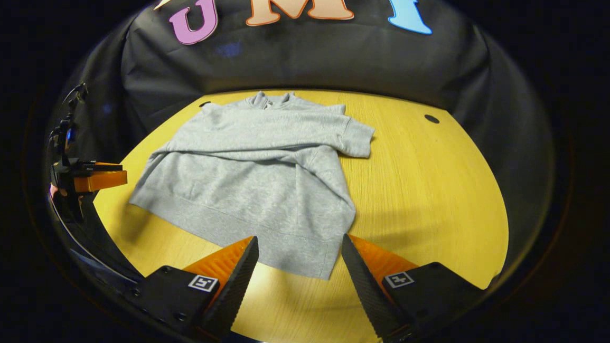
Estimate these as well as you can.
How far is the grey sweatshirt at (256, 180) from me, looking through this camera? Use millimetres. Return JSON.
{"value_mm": 265}

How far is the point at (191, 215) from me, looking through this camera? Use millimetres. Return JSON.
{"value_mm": 215}

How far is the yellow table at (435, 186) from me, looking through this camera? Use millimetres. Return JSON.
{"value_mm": 240}

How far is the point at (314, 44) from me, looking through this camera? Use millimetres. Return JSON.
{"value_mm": 410}

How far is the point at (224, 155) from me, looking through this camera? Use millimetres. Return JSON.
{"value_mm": 292}

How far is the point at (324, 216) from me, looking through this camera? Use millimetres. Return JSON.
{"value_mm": 218}

